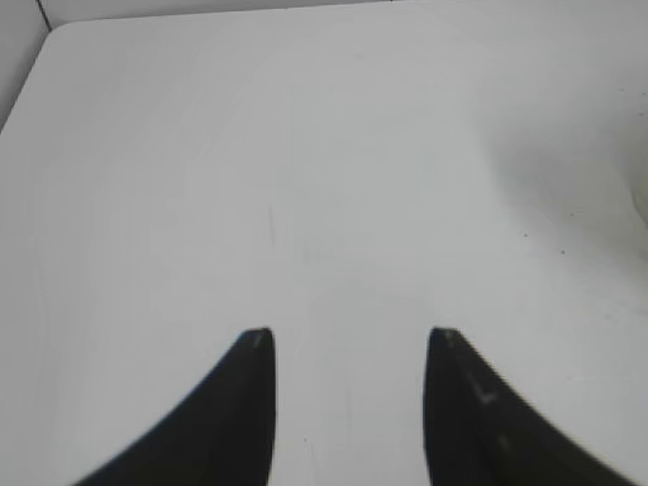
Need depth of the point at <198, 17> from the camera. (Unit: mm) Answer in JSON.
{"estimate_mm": 675}
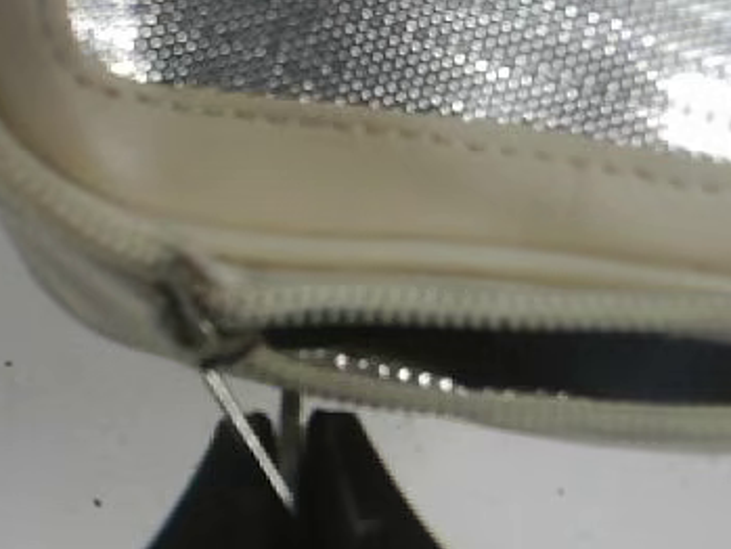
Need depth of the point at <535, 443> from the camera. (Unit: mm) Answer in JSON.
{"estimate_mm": 253}
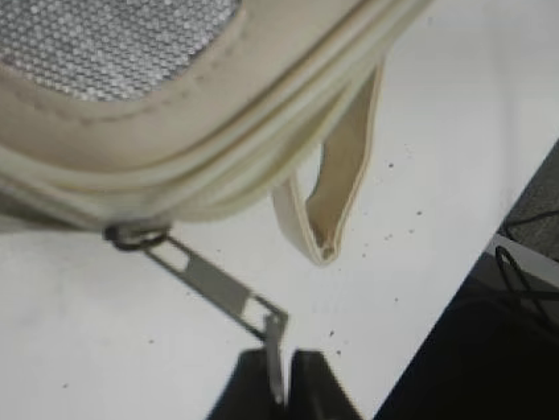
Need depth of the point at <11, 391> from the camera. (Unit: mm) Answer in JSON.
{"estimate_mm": 228}
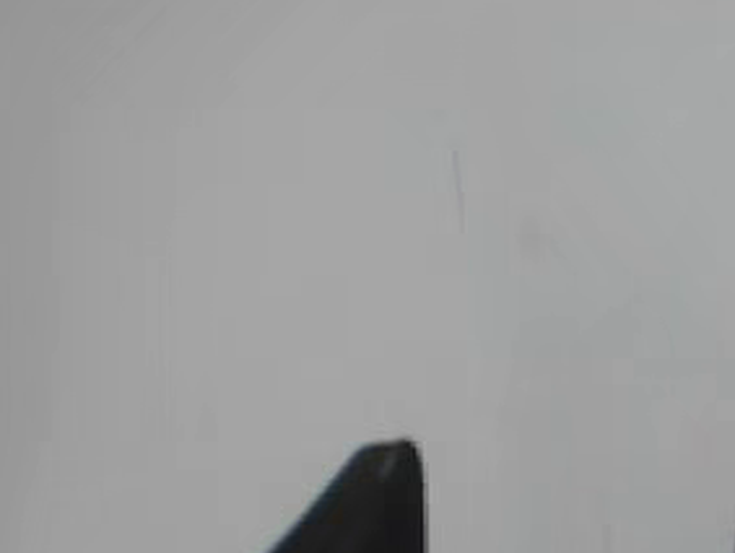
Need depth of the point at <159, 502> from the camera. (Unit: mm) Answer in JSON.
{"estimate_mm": 399}
